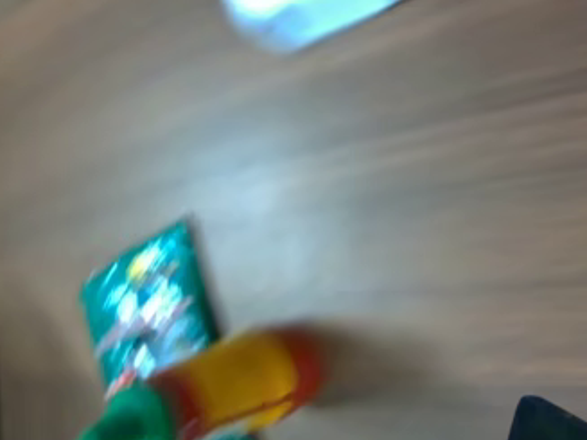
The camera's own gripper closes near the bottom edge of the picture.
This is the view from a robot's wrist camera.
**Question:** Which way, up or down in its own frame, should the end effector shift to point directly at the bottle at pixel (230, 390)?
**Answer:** Down.

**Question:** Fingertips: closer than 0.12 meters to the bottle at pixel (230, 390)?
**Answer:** Nope.

